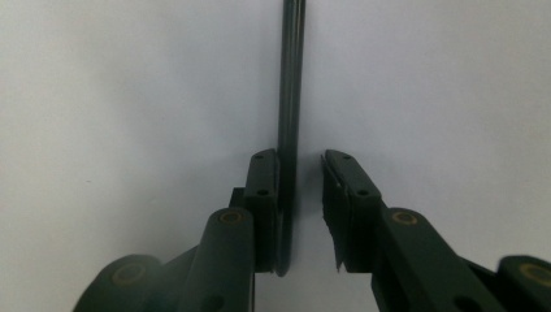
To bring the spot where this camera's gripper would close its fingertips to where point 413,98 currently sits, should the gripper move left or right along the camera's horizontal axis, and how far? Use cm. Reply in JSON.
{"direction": "right", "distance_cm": 4.1}

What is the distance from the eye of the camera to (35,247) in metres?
0.121

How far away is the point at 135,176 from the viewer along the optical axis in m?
0.112

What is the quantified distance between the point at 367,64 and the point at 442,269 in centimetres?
7.1

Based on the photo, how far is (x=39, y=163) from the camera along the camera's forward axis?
0.112 meters

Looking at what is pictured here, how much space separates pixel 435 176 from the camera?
0.107 metres

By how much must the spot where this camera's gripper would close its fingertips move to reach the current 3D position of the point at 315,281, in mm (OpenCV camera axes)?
(8, 47, 8)

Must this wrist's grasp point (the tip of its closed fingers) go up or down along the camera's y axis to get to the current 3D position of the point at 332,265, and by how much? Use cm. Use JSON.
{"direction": "down", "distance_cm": 4.0}

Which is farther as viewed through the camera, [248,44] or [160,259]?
[160,259]

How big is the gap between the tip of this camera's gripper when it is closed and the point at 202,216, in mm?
43

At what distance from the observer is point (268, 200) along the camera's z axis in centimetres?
6.8

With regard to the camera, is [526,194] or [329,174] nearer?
[329,174]

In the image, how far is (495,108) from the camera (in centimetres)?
10.0

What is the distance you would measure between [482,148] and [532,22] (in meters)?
0.044

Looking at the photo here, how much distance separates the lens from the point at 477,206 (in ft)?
0.359

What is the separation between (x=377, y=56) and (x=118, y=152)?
103 mm

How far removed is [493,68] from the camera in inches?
3.82

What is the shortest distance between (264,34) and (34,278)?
0.144m

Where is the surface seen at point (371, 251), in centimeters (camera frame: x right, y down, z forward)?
(2.4, 2.4, 7.1)

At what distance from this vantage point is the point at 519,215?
0.360ft

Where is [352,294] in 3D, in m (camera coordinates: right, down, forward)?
(0.033, 0.060, 0.121)

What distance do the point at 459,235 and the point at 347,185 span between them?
0.239ft

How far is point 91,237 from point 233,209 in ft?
0.287

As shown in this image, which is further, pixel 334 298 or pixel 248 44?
pixel 334 298

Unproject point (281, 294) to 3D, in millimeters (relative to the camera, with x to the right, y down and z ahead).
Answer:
(3, 60, 122)
